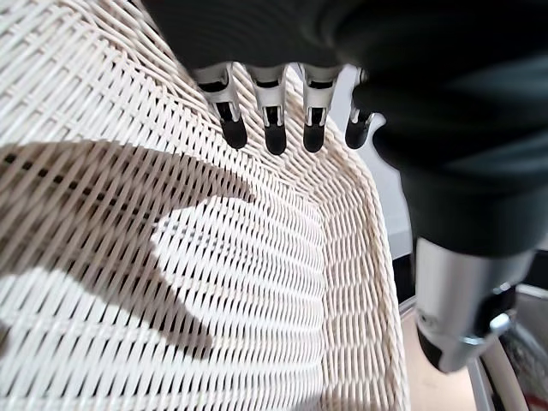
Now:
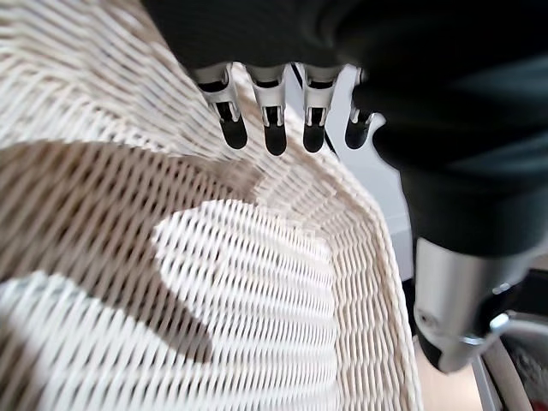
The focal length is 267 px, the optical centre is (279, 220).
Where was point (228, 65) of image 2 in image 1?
on the gripper
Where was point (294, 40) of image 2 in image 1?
on the gripper
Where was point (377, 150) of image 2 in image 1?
on the gripper
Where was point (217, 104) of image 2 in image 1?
on the gripper
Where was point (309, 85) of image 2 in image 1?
on the gripper
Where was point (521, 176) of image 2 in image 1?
on the gripper
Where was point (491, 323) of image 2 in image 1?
on the gripper
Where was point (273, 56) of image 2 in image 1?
on the gripper
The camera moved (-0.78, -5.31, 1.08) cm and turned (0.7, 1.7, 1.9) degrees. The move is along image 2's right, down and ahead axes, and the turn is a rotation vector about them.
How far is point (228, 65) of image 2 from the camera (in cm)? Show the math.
Match in image 1: it moves with the camera, so can't triangulate
Depth by eye: about 9.3 cm
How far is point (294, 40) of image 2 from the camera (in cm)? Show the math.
Match in image 1: it moves with the camera, so can't triangulate
Depth by eye: about 6.3 cm
